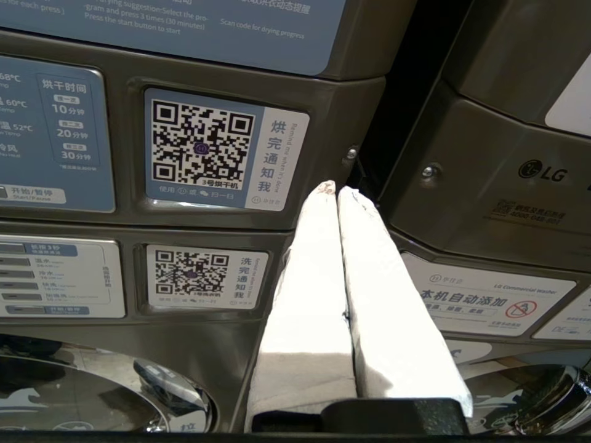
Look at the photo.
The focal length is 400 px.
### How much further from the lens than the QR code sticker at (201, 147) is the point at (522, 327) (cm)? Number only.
19.4

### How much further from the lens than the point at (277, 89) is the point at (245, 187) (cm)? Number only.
5.1

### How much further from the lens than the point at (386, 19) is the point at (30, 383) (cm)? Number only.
25.7

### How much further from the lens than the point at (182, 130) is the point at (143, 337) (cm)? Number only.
15.9

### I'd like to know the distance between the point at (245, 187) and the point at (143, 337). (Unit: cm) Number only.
22.2

